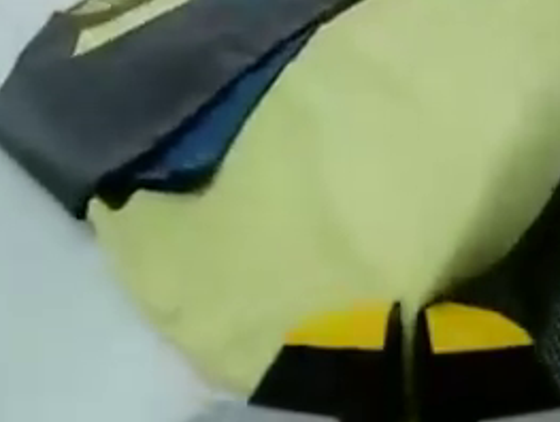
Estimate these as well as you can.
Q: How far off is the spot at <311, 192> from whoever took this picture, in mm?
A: Approximately 228 mm.
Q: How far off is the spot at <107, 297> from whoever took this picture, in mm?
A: Approximately 219 mm.
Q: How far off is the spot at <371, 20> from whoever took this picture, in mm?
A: Approximately 315 mm.
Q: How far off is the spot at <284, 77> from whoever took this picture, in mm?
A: Approximately 283 mm.
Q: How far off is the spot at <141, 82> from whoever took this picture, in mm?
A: Approximately 292 mm.
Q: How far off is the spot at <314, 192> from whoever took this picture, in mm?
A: Approximately 227 mm.
